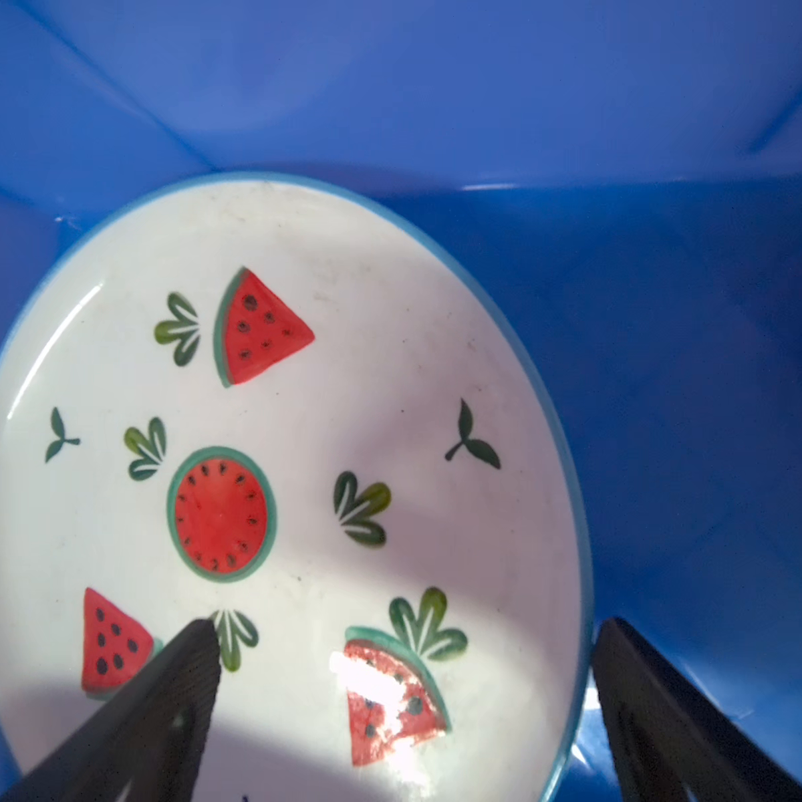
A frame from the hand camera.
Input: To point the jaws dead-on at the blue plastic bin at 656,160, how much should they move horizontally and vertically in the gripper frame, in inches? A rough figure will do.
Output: The in-plane displacement from the gripper axis to the blue plastic bin at 656,160 amounts to 3 inches right and 3 inches up.
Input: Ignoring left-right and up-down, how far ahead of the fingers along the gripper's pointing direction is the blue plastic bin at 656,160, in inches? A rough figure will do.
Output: Something like 3 inches.
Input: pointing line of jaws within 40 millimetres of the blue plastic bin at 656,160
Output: nope
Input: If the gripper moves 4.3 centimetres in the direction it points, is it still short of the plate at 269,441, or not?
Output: yep
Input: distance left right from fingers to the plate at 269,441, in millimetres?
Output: 41 millimetres left to line up with the plate at 269,441.
